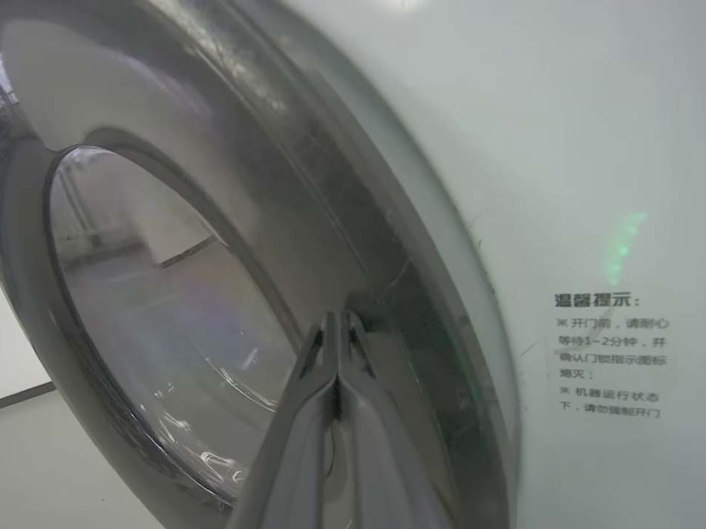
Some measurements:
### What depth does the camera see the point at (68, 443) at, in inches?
40

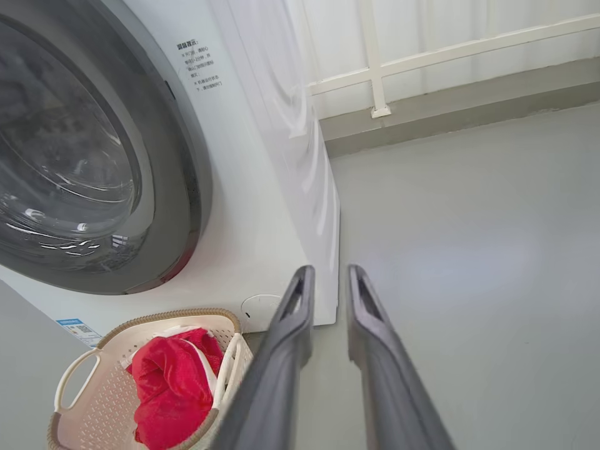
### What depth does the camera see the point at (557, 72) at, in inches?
44

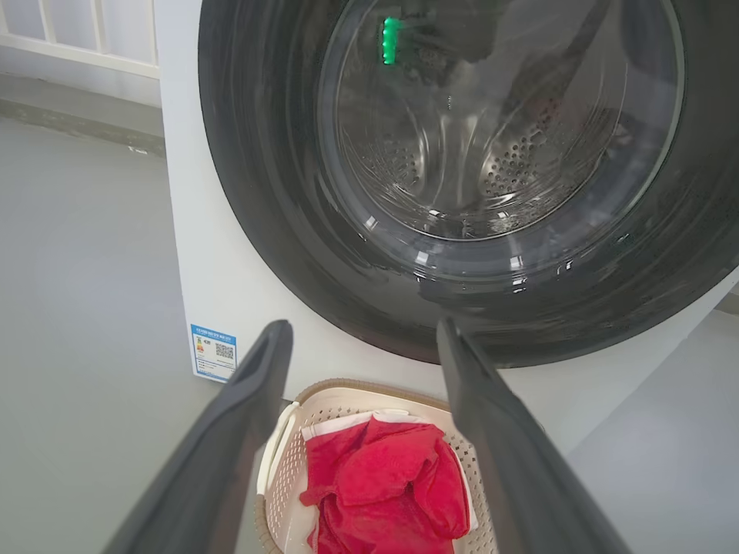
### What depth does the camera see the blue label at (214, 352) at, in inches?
22

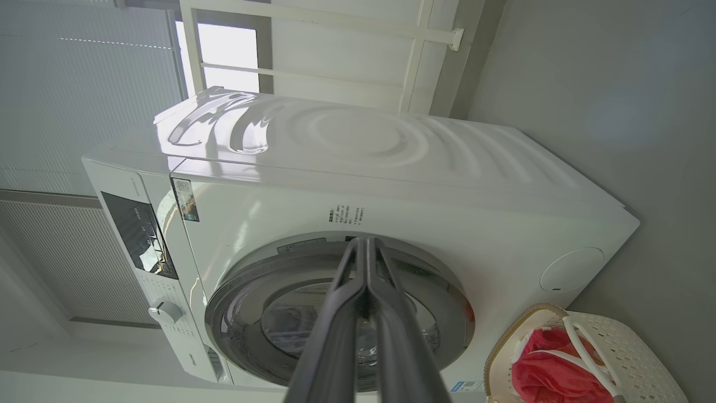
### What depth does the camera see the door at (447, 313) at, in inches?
17

